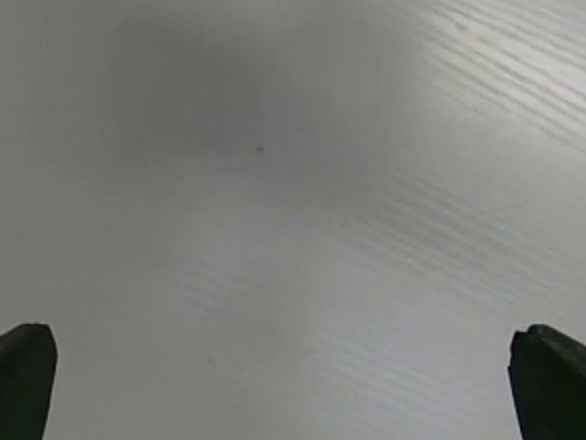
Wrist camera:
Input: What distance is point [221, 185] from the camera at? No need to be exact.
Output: 31 cm
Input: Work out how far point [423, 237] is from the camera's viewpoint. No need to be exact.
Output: 31 cm
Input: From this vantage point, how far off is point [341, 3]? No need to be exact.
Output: 28 cm
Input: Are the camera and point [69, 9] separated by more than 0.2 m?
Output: Yep
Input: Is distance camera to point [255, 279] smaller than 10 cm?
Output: Nope
